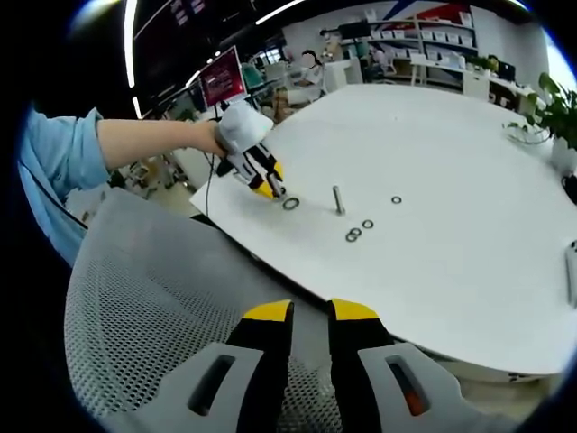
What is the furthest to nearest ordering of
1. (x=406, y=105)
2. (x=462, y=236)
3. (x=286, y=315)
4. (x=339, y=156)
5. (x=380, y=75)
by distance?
(x=380, y=75) → (x=406, y=105) → (x=339, y=156) → (x=462, y=236) → (x=286, y=315)

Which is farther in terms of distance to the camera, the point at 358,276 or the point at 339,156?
the point at 339,156

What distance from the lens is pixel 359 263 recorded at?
262 mm

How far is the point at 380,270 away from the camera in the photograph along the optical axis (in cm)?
24.4

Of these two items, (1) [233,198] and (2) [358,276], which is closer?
(2) [358,276]

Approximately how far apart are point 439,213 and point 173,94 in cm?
583.8

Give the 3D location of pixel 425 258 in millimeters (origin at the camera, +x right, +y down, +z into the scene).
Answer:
(182, 62, 227)

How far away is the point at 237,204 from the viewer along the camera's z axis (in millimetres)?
462

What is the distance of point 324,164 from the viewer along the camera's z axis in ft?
1.503

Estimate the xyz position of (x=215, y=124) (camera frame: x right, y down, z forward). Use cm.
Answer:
(-14.6, -16.0, 28.0)

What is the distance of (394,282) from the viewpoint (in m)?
0.224

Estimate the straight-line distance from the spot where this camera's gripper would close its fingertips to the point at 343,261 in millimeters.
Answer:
156

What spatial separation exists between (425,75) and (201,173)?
17.402ft

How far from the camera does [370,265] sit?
9.97 inches

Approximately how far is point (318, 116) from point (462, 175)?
23.42 inches

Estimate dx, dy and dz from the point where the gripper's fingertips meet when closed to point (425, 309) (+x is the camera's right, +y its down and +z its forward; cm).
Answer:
(14.8, 6.4, 5.5)

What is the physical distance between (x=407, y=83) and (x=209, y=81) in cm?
461.9

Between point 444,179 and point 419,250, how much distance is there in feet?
0.613

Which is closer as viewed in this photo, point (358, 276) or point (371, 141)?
point (358, 276)

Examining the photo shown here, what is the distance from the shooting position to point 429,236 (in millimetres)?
246

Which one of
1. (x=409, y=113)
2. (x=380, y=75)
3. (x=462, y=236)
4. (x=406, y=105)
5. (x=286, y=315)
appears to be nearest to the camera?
(x=286, y=315)

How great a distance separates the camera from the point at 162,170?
2977mm

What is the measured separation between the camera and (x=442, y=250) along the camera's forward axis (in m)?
0.223

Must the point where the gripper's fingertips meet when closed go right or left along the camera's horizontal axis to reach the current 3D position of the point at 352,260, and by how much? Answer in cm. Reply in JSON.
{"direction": "right", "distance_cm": 6.7}

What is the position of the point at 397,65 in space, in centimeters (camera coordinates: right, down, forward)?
(244.3, -379.2, 318.8)

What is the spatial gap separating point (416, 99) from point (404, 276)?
0.826m

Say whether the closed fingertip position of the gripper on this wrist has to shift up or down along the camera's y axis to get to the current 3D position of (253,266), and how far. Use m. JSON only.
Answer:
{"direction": "down", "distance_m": 0.038}
